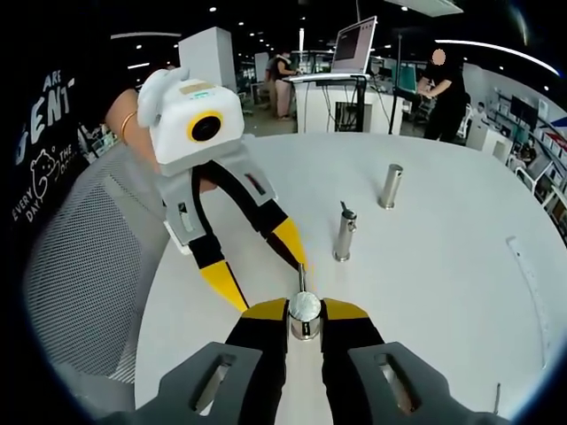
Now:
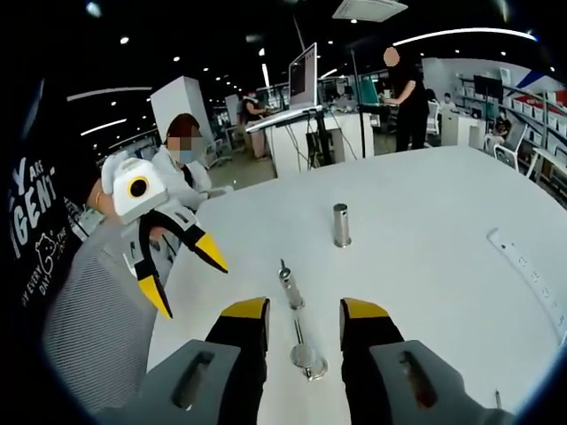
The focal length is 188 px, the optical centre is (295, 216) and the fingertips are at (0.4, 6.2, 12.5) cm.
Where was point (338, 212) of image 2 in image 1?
[393, 172]
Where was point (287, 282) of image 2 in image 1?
[351, 225]
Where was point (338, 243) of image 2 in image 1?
[382, 203]
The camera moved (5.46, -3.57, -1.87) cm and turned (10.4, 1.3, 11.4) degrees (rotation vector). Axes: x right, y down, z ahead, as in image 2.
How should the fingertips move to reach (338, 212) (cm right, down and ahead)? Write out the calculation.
In image 1: (393, 172)
Lens distortion: too large to triangulate
Depth ≈ 24.3 cm
Right of the camera = (x - centre x) × depth / focal length = (338 - 295) × 24.3 / 188 = 5.6 cm
Down from the camera = (y - centre y) × depth / focal length = (212 - 216) × 24.3 / 188 = -0.5 cm
Offset = (right, down, depth) - fingertips = (5.6, -0.5, 24.3) - (0.4, 6.2, 12.5) = (5.2, -6.7, 11.8) cm
Between the fingers? no
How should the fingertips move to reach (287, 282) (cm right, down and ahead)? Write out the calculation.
In image 1: (351, 225)
Lens distortion: small
With the camera's turn undone = (351, 225) rotated by (-10.4, -1.3, -11.4) degrees = (352, 248)
Parallax in x = 352 - 287 = 65 px
Pixels from centre = 352 - 295 = 57 px
Depth = (focal length × move right - pixels from centre × move ahead) / parallax = (188 × 5.46 - 57 × (-1.87)) / 65 = (1026.48 - (-106.59)) / 65 = 1133.07 / 65 = 17.4 cm
Right of the camera ≈ -0.8 cm
Down from the camera ≈ 6.4 cm
Offset = (right, down, depth) - fingertips = (-0.8, 6.4, 17.4) - (0.4, 6.2, 12.5) = (-1.2, 0.2, 4.9) cm
Between the fingers? no
